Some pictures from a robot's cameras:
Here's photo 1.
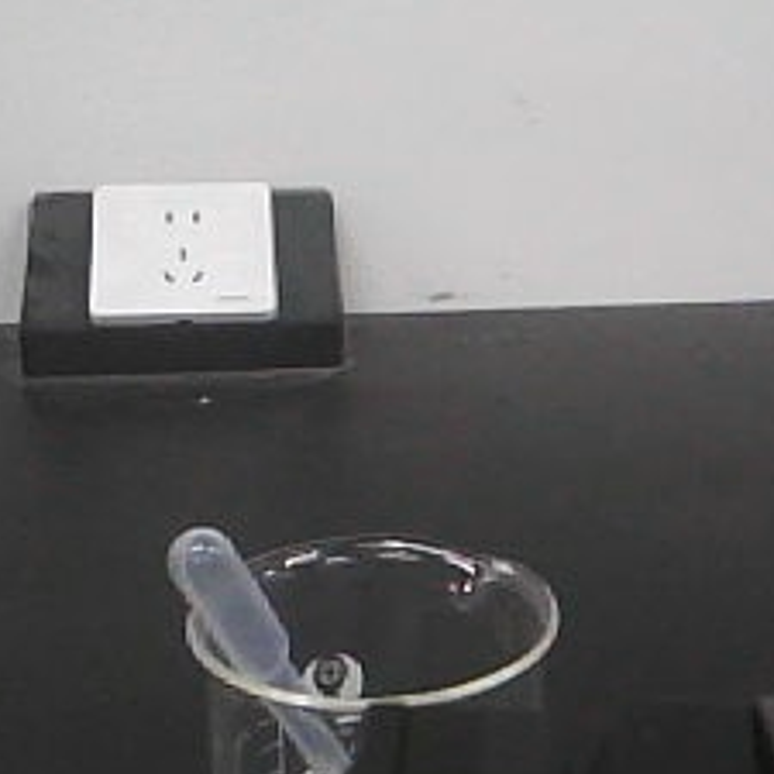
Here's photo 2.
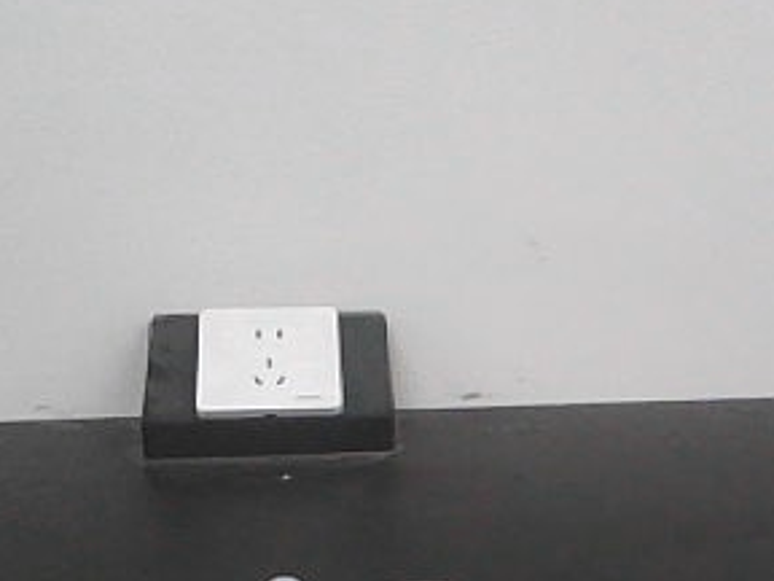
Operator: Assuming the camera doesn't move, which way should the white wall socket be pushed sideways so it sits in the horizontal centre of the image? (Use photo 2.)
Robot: right
